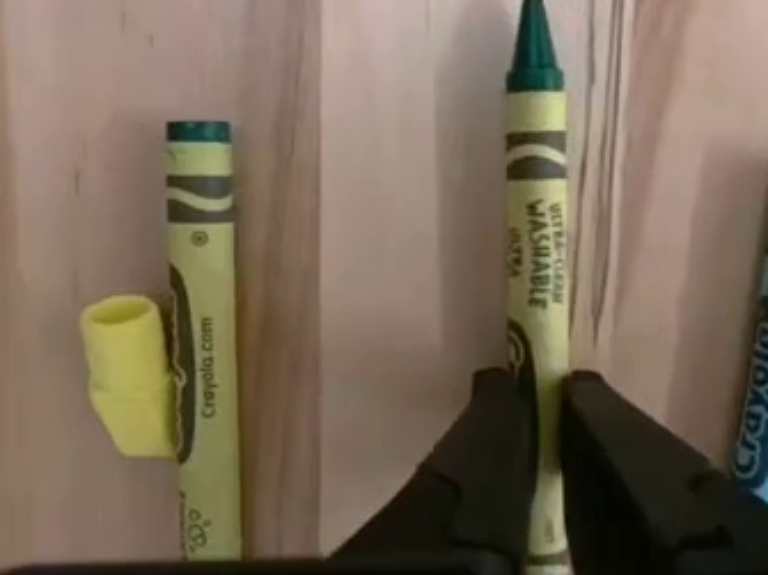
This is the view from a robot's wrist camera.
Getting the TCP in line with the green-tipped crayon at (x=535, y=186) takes 4 mm to the left and 32 mm up.
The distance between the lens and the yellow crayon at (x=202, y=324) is 101 mm.
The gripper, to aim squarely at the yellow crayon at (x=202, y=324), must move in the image up.
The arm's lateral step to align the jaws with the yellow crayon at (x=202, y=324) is 49 mm to the left.
